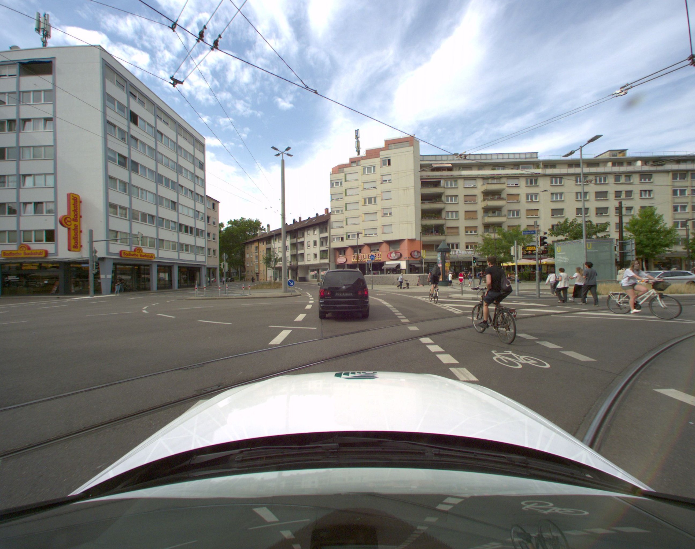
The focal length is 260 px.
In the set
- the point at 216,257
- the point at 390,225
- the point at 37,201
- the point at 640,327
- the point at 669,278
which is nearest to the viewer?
the point at 640,327

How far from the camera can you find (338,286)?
8.24m

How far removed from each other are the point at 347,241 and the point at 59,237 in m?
37.0

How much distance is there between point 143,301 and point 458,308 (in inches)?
833

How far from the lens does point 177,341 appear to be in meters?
6.17

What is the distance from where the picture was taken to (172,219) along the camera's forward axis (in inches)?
1420

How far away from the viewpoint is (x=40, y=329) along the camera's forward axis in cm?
749

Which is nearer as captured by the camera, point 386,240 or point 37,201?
point 37,201

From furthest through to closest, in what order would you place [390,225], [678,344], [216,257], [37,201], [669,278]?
1. [216,257]
2. [390,225]
3. [37,201]
4. [669,278]
5. [678,344]

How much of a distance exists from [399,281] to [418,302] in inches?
609

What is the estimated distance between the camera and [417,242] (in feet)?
144

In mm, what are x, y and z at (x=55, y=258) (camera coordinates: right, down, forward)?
(-29785, -1466, 26095)

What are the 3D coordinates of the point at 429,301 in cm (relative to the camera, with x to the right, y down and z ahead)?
(412, 149, 1380)

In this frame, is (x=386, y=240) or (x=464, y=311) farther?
(x=386, y=240)

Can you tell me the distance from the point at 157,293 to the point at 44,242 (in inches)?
470

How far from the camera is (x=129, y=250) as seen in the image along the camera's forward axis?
28838mm

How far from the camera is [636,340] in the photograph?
18.1 feet

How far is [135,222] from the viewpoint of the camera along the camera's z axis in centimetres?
3002

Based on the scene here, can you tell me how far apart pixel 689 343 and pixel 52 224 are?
1698 inches

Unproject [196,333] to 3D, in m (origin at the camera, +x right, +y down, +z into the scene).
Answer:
(-4.15, 1.59, 6.92)

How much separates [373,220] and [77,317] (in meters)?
40.1

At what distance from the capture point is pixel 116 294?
26.7 metres

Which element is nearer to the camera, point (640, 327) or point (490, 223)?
point (640, 327)
